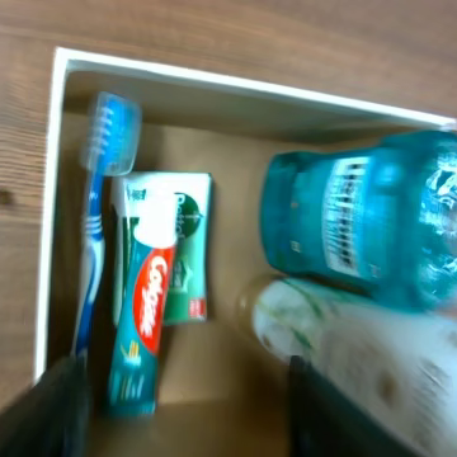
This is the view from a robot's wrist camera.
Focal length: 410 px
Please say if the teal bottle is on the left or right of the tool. Right.
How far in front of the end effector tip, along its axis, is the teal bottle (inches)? Roughly 4.0 inches.
